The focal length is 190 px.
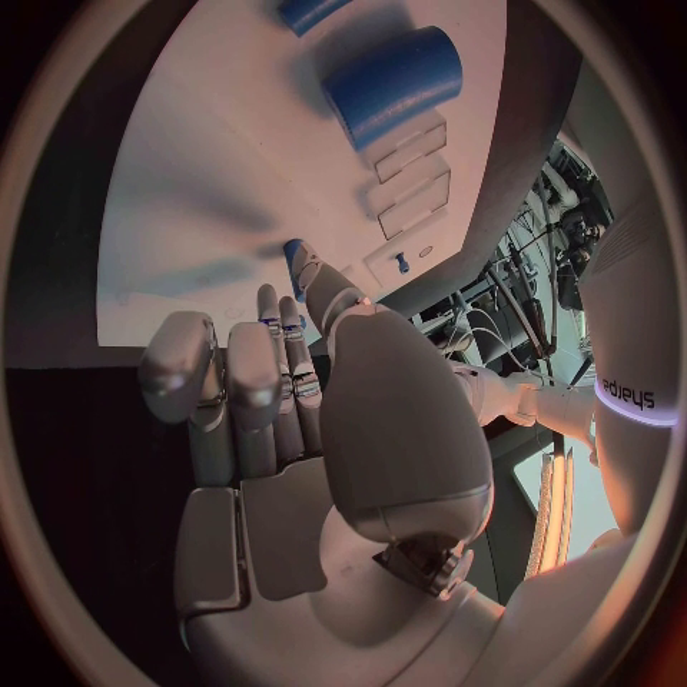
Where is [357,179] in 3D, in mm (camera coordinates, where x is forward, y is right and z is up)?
(120, 14, 95)

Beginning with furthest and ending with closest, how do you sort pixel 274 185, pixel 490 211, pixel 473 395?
pixel 473 395 > pixel 490 211 > pixel 274 185

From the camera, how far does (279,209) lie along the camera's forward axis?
11.5 cm

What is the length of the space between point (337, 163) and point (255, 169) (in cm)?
5.2

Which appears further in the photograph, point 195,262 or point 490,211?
point 490,211

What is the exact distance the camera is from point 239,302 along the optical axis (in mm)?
186

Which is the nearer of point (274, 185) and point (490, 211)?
point (274, 185)

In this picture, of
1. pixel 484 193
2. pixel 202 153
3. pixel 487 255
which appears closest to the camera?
pixel 202 153

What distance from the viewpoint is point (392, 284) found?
31.6cm

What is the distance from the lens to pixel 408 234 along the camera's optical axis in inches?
7.74

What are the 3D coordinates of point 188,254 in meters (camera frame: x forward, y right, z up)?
(0.101, -0.101, 0.048)

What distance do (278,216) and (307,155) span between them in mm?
40

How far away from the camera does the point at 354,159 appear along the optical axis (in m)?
0.105

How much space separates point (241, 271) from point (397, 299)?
35.7cm

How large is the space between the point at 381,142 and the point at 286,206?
71 millimetres

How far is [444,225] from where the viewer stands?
0.678 feet

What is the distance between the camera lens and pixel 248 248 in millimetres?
128

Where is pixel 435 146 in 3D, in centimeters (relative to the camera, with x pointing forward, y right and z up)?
(9.4, 6.6, 10.6)

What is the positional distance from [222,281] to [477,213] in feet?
1.078

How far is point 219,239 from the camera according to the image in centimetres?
10.8

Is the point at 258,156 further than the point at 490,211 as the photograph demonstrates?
No

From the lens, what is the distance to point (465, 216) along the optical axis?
209mm
